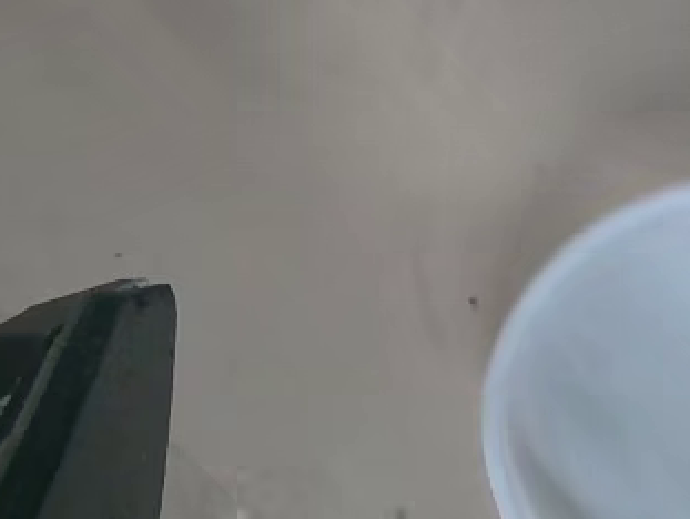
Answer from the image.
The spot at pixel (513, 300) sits 12.2 cm from the camera.
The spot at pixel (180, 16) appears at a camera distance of 13.2 cm.
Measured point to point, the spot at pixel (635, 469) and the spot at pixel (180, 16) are 9.4 cm apart.
